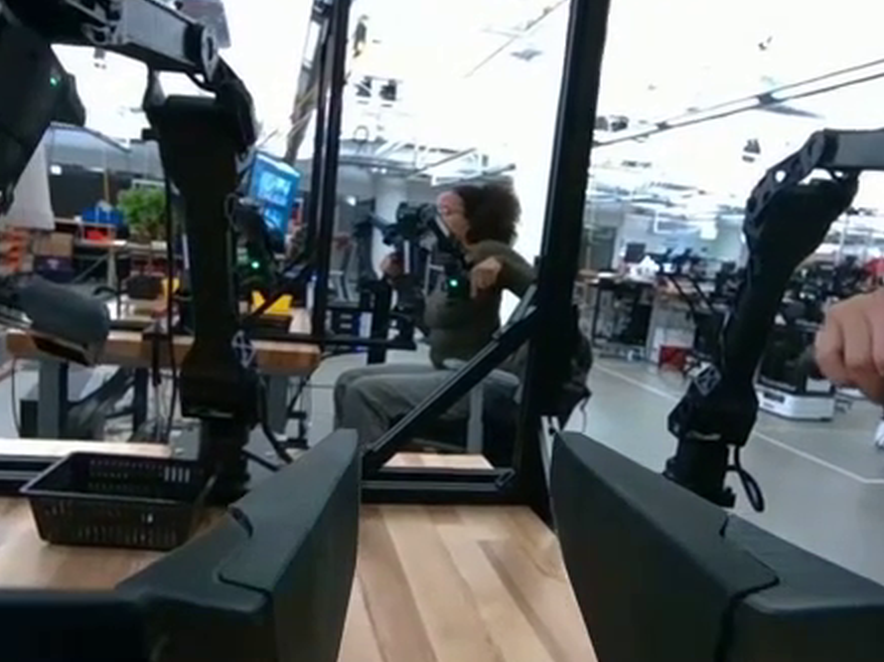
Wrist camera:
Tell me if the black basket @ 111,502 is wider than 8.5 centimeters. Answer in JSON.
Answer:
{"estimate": true}
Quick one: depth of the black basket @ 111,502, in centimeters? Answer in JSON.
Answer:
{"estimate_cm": 57.8}
